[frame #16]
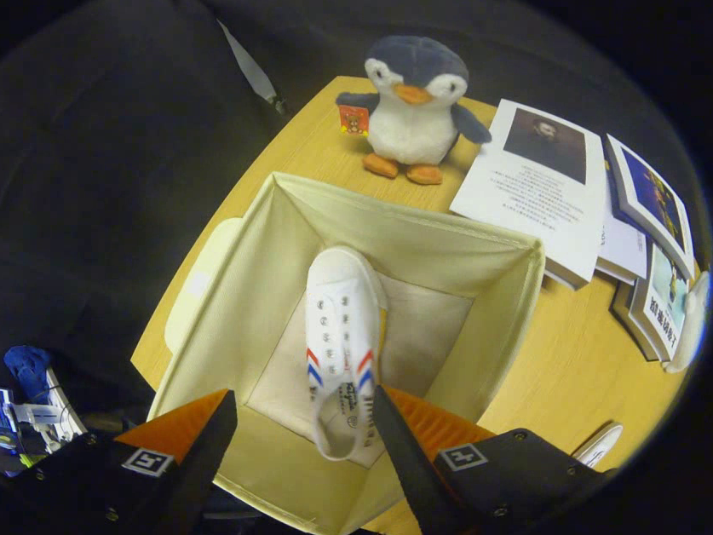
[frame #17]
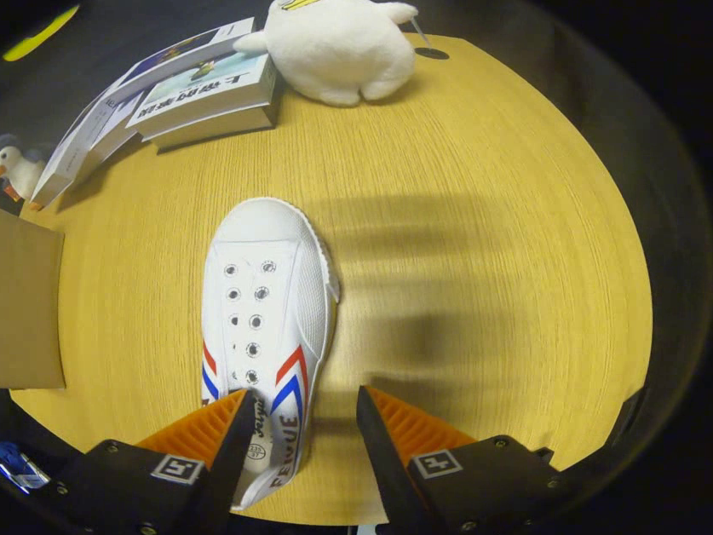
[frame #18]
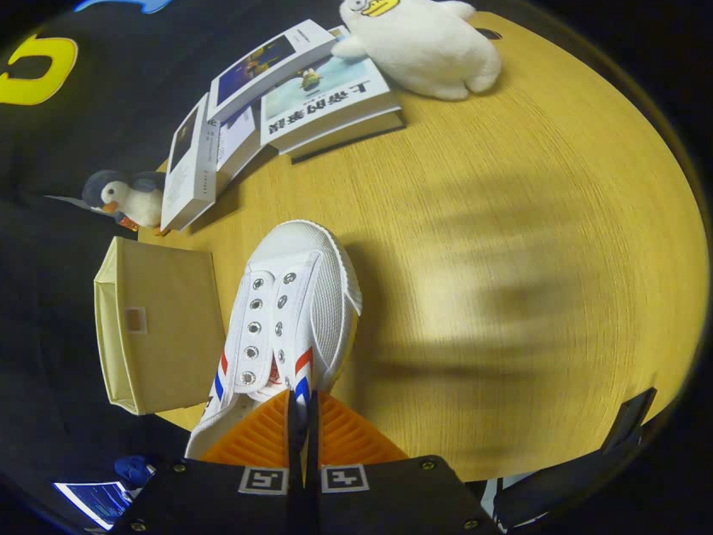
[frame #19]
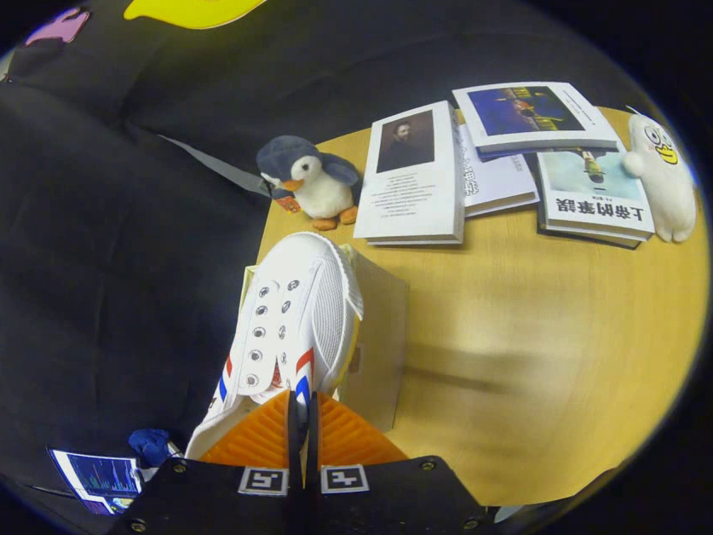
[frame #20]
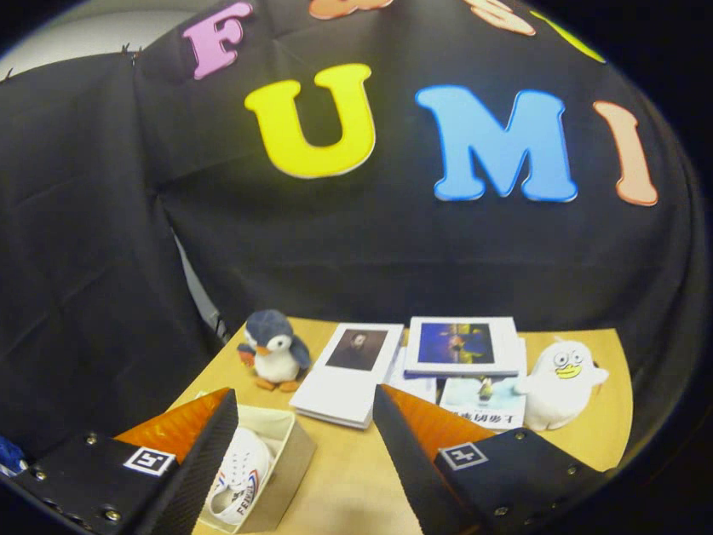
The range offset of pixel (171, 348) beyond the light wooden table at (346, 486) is five hundred eighty-five millimetres.
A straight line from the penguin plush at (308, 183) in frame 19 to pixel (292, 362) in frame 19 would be three hundred seventy-four millimetres long.
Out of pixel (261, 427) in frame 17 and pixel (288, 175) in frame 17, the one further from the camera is pixel (288, 175) in frame 17.
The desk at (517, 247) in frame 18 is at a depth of two hundred thirty millimetres.
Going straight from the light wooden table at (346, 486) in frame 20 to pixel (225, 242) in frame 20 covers eight hundred ninety-three millimetres.
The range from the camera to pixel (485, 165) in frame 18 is two hundred fifty millimetres.
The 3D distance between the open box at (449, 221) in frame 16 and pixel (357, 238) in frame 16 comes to one hundred millimetres.
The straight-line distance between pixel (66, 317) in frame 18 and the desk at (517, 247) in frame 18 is one thousand two hundred fifty-four millimetres.
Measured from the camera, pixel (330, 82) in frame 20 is five hundred thirty-six millimetres away.
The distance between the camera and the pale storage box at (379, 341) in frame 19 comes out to three hundred twenty-two millimetres.
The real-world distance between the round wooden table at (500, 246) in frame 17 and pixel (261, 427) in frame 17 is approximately two hundred thirty millimetres.
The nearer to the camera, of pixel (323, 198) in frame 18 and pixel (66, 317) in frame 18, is pixel (323, 198) in frame 18.
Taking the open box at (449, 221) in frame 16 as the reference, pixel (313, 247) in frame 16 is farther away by one hundred thirty-one millimetres.
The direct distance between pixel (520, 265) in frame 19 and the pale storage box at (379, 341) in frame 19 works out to two hundred thirty-four millimetres.
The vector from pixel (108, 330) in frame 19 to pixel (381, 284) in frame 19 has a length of eight hundred fifty-eight millimetres.
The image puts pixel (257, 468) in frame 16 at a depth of one hundred seventy-three millimetres.
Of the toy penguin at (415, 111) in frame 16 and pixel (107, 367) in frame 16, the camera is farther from pixel (107, 367) in frame 16.
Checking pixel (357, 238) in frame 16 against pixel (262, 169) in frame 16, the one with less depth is pixel (357, 238) in frame 16.
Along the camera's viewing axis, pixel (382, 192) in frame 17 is two hundred thirty millimetres out.
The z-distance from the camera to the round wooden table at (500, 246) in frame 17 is two hundred twelve millimetres.
